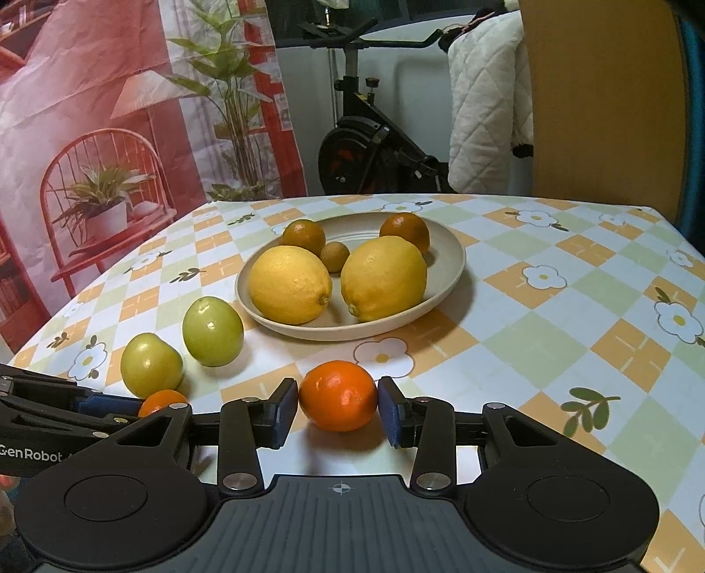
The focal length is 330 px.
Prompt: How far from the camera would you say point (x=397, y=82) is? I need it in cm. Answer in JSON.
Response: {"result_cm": 120.9}

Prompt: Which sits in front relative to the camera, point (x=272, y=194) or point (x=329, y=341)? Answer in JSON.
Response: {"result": "point (x=329, y=341)"}

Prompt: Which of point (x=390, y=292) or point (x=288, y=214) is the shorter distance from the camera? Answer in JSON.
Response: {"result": "point (x=390, y=292)"}

